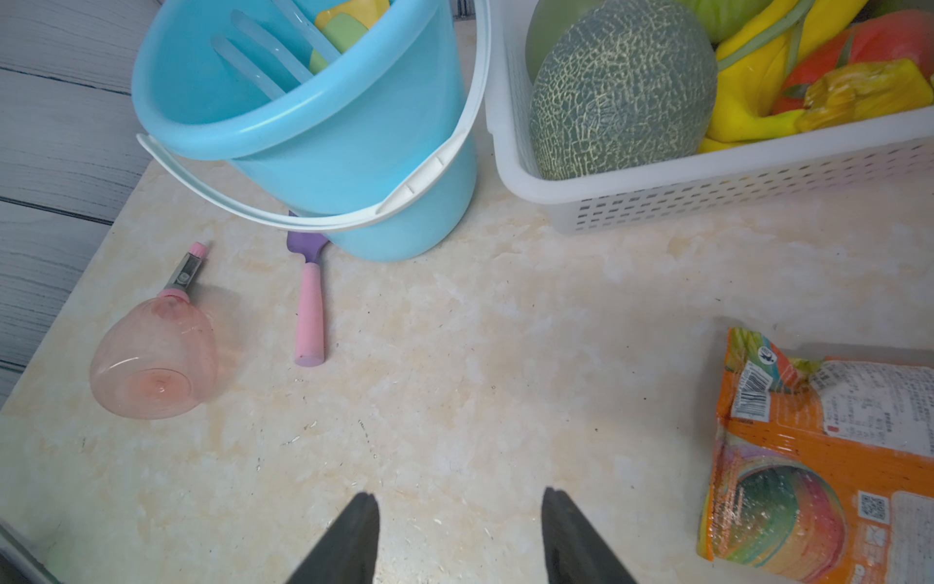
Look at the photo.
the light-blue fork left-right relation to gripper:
left
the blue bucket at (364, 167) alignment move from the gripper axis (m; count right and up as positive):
(-0.059, 0.071)
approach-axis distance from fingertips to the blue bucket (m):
0.146
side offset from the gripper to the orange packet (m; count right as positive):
0.190
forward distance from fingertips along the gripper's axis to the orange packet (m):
0.062
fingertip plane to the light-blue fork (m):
0.249
